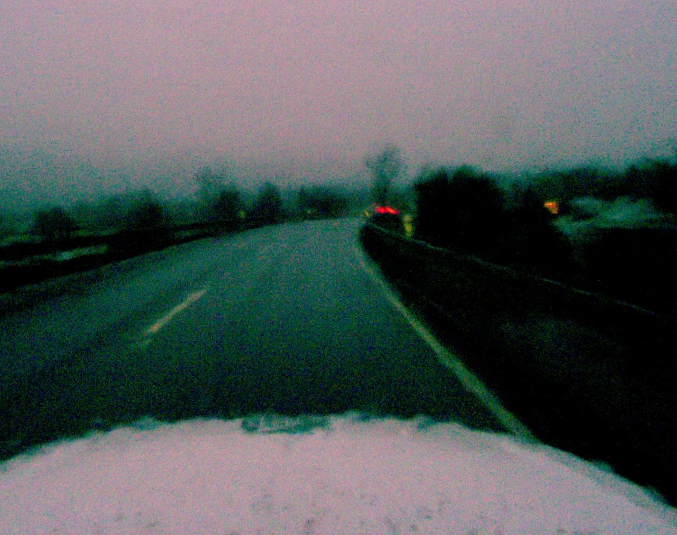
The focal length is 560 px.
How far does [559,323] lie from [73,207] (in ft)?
40.0

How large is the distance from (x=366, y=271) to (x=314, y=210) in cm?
4860

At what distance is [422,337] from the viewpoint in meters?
6.80

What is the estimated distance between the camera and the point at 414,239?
13.8 m

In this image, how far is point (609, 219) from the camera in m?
6.87

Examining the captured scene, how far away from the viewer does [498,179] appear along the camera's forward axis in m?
46.6

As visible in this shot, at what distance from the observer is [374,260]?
16372 millimetres

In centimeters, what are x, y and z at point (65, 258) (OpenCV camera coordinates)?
(-776, -23, 1518)

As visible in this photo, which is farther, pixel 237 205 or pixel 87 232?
pixel 237 205

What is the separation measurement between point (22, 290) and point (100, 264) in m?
4.00

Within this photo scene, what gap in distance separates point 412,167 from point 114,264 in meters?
8.26

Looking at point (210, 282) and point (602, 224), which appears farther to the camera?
point (210, 282)

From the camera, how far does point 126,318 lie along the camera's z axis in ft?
24.0

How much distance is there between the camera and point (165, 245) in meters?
19.5

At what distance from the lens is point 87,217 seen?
14.1m

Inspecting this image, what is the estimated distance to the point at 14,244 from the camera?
1085cm

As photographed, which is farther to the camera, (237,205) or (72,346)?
(237,205)

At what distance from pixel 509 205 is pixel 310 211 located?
25.7 m

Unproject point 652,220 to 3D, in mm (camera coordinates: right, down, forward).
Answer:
(3263, -510, 6210)

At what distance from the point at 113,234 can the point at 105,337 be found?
11.0m

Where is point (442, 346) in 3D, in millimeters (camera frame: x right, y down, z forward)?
(1130, 847, 6468)

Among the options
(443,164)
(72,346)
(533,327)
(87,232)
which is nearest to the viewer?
(72,346)

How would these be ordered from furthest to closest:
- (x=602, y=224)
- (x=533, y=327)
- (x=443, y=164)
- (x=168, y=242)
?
(x=443, y=164) > (x=168, y=242) > (x=602, y=224) > (x=533, y=327)
